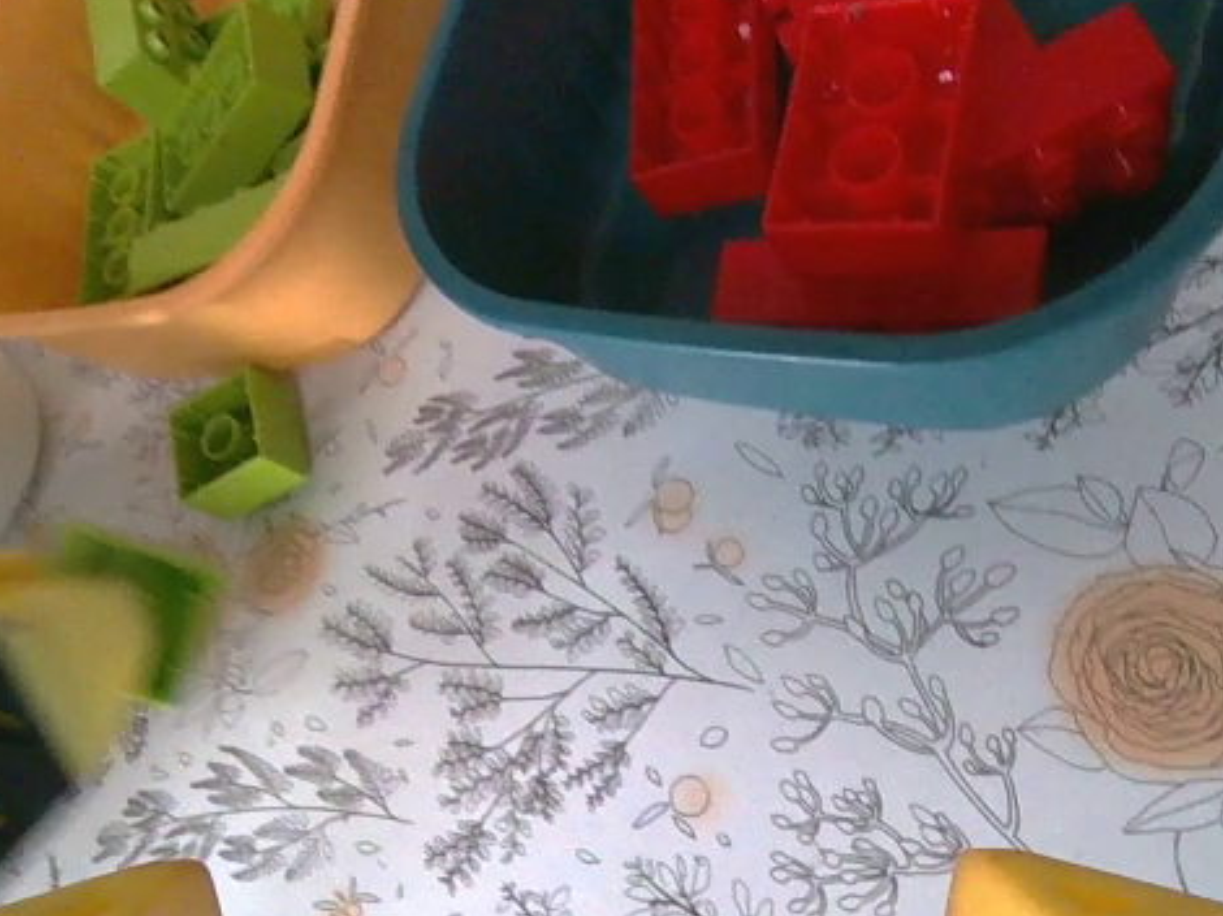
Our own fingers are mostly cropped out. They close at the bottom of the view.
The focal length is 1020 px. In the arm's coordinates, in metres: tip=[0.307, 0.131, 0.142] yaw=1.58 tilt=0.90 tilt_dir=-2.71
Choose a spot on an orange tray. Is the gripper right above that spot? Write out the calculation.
Orange tray: at (269, 290)
Spot straight below the gripper: (878, 898)
Error right in the picture ≈ -0.119 m
Error up in the picture ≈ 0.144 m
Picture right, in the arm's axes = (cos(yaw), sin(yaw)) = (cos(1.58), sin(1.58)) = (-0.009, 1.000)
Picture up, in the arm's axes = (-sin(yaw), cos(yaw)) = (-1.000, -0.009)
Move = error right × picture right + error up × picture up = -0.119 × (-0.009, 1.000) + 0.144 × (-1.000, -0.009) = (-0.143, -0.120) m
New position = tip + move = (0.307, 0.131) + (-0.143, -0.120) = (0.164, 0.011) m
Length of the move = √((-0.143)² + (-0.120)²) = 0.187 m
Lined up (within 0.02 m)? 0.187 ≥ 0.02, so no
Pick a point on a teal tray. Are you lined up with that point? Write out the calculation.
Teal tray: at (878, 378)
Spot straight below the gripper: (878, 898)
Error right in the picture ≈ 0.022 m
Error up in the picture ≈ 0.081 m
Picture right, in the arm's axes = (cos(yaw), sin(yaw)) = (cos(1.58), sin(1.58)) = (-0.009, 1.000)
Picture up, in the arm's axes = (-sin(yaw), cos(yaw)) = (-1.000, -0.009)
Move = error right × picture right + error up × picture up = 0.022 × (-0.009, 1.000) + 0.081 × (-1.000, -0.009) = (-0.081, 0.021) m
New position = tip + move = (0.307, 0.131) + (-0.081, 0.021) = (0.226, 0.152) m
Length of the move = √((-0.081)² + 0.021²) = 0.084 m
Lined up (within 0.02 m)? 0.084 ≥ 0.02, so no
